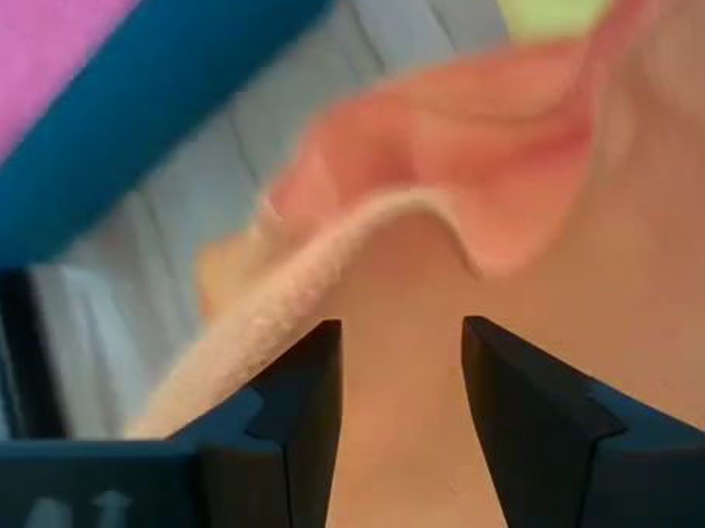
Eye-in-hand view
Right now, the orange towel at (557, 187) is 63 millimetres from the gripper tips.
